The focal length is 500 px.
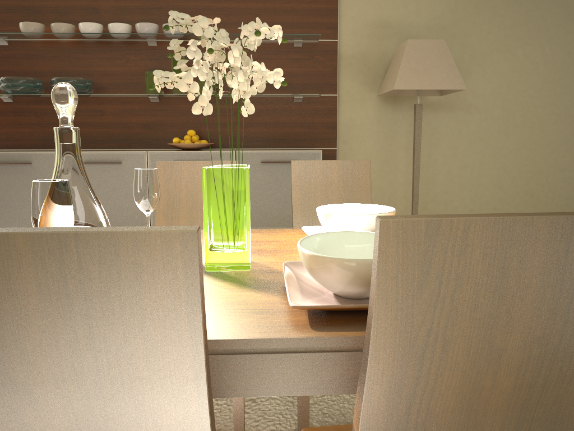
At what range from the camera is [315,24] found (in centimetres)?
373

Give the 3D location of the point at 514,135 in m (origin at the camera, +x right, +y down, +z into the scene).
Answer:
(1.82, -0.64, 3.97)

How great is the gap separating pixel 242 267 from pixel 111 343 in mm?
688

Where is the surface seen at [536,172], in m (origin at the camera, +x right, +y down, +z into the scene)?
(2.02, -0.35, 4.02)

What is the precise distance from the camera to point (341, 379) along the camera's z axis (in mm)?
813

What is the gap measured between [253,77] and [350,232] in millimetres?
436

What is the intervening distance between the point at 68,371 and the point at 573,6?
4495mm

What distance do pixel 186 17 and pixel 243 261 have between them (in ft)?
1.83

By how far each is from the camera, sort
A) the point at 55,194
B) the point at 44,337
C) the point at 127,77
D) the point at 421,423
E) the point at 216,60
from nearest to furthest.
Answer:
1. the point at 44,337
2. the point at 421,423
3. the point at 55,194
4. the point at 216,60
5. the point at 127,77

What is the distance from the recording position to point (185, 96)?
11.9ft

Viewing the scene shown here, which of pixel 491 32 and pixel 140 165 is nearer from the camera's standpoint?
pixel 140 165

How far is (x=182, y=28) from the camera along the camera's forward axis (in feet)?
3.63

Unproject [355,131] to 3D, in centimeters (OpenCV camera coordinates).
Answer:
(54, -66, 390)

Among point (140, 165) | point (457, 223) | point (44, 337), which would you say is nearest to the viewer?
point (44, 337)

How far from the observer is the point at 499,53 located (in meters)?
3.87

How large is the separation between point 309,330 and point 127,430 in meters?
0.34

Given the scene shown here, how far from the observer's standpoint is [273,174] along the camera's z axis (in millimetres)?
3540

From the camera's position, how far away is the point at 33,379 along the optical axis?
20.5 inches

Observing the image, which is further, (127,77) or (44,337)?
(127,77)

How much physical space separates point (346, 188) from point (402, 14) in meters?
2.23

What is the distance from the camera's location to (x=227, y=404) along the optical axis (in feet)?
6.89

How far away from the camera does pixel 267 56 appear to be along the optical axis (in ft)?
12.3

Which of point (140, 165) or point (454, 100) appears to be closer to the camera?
point (140, 165)
